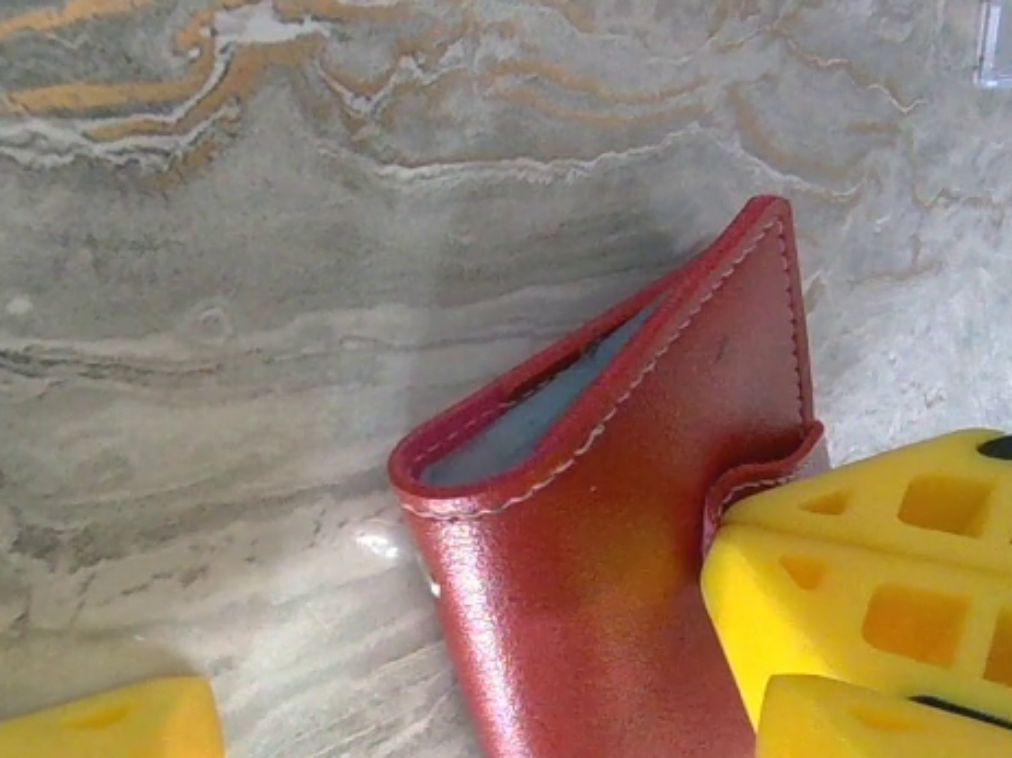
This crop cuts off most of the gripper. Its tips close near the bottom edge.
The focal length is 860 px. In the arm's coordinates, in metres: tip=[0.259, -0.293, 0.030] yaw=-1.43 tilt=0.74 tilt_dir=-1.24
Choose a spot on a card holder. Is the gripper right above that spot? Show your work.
Card holder: at (603, 618)
Spot straight below the gripper: (371, 641)
Gap right in the image ≈ 0.023 m
Gap up in the image ≈ 0.002 m
Image right, in the arm's axes = (cos(yaw), sin(yaw)) = (cos(-1.43), sin(-1.43)) = (0.140, -0.990)
Image up, in the arm's axes = (-sin(yaw), cos(yaw)) = (0.990, 0.140)
Move = gap right · image right + gap up · image up = 0.023 · (0.140, -0.990) + 0.002 · (0.990, 0.140) = (0.005, -0.022) m
New position = tip + move = (0.259, -0.293) + (0.005, -0.022) = (0.264, -0.315) m
Distance to move = √(0.005² + (-0.022)²) = 0.023 m
Lined up (within 0.02 m)? 0.023 ≥ 0.02, so no
